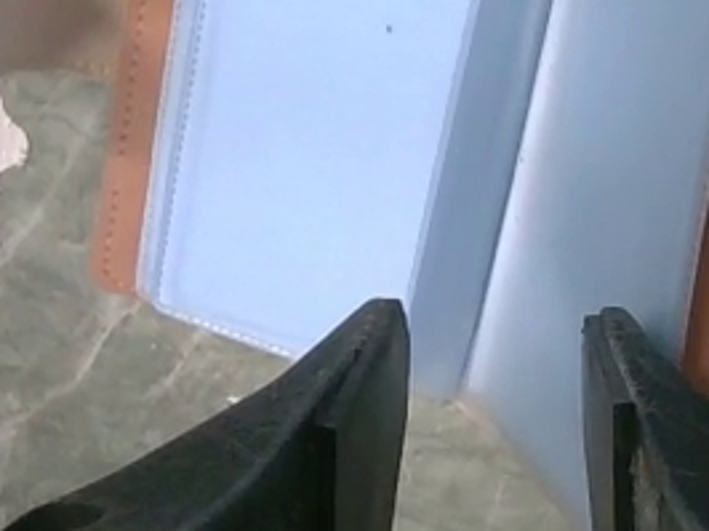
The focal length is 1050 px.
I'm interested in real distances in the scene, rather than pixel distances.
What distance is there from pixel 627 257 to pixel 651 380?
1.65 inches

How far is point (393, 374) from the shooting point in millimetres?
152

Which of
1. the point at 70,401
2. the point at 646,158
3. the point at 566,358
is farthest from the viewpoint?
the point at 70,401

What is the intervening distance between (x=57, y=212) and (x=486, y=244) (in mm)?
97

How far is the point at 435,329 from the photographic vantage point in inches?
7.66

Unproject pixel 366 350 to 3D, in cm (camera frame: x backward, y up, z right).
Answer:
(-13.3, -1.0, 0.2)

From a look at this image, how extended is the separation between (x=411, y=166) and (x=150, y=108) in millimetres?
58

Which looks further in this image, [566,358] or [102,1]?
[102,1]

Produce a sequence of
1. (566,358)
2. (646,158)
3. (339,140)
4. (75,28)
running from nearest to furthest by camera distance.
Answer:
(646,158) → (566,358) → (339,140) → (75,28)

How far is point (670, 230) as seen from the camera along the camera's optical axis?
137mm

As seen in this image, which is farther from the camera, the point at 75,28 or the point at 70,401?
the point at 70,401

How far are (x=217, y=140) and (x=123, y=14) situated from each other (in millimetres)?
34

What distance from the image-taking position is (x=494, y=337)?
7.50 inches

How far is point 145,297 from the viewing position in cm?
21.8

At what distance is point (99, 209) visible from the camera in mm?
224

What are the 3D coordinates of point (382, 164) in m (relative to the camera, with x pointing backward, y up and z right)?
(-0.189, 0.018, 0.005)

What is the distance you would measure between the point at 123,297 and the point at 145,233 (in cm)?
2.2

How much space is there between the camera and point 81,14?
212mm

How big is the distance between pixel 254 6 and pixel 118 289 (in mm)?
71

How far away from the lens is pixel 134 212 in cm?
22.1

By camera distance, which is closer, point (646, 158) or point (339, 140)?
point (646, 158)

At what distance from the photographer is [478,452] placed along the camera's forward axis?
0.212 m

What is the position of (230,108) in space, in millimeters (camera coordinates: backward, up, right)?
(-199, 29, -22)
